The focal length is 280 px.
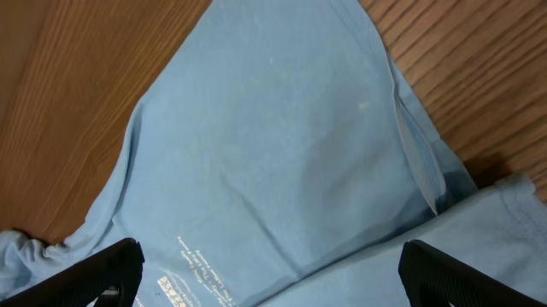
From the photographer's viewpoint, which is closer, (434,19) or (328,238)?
(434,19)

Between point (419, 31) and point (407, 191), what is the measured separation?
0.107m

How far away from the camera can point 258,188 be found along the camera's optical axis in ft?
0.791

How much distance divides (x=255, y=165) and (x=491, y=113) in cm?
16.7

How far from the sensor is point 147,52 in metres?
0.269

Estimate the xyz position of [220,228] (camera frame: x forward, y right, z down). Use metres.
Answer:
(0.265, -0.048, 0.072)

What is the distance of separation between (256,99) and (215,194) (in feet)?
0.320

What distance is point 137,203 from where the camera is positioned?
12.07 inches

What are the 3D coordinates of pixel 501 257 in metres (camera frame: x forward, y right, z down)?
(0.175, 0.147, 0.067)

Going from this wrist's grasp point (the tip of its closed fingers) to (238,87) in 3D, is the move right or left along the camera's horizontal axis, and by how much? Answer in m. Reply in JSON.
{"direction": "left", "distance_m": 0.027}

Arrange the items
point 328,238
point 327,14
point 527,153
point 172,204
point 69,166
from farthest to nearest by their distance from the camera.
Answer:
point 69,166 → point 172,204 → point 328,238 → point 327,14 → point 527,153

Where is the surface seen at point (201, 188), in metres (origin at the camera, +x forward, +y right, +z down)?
(0.267, -0.067, 0.035)

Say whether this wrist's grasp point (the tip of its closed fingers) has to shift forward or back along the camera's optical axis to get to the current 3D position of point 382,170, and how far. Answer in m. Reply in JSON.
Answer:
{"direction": "forward", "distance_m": 0.103}

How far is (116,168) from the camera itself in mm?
299

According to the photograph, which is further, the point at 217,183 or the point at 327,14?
the point at 217,183

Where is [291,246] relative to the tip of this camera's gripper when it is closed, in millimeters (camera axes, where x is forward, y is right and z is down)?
(142, 17, 46)

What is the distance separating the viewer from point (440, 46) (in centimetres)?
17.2

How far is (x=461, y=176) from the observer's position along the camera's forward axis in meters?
0.178

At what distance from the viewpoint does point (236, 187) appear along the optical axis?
250 mm

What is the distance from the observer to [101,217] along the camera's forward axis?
1.042 feet

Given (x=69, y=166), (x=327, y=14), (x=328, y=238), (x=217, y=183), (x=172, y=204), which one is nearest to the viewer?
(x=327, y=14)

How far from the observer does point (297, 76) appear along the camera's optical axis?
21.2cm

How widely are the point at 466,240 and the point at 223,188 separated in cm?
18.9

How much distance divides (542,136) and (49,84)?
47.3 cm

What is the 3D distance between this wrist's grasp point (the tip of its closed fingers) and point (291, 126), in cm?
13.8

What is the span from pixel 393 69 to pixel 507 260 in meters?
0.142

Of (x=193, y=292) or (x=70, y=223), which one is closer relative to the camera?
(x=193, y=292)
